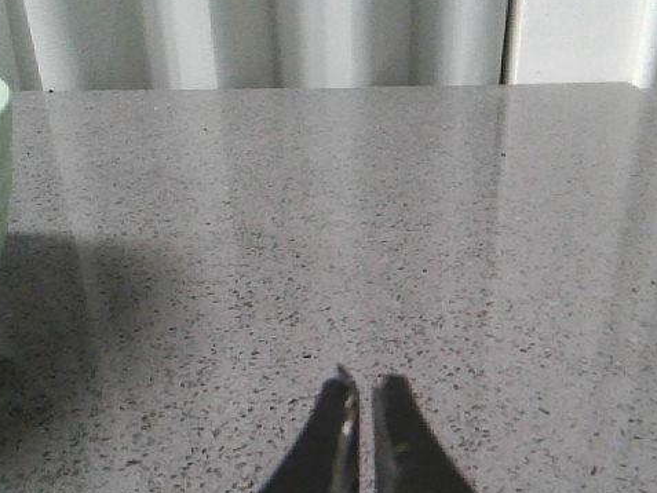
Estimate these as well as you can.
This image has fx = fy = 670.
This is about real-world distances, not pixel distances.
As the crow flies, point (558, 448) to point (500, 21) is 19.9in.
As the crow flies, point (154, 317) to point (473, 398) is 5.4in.
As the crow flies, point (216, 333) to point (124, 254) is 3.6in.
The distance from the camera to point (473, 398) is 9.2in.
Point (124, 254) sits 13.5in from the camera.
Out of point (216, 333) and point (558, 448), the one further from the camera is point (216, 333).
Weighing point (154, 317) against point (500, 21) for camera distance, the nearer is point (154, 317).
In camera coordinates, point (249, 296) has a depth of 11.9in.
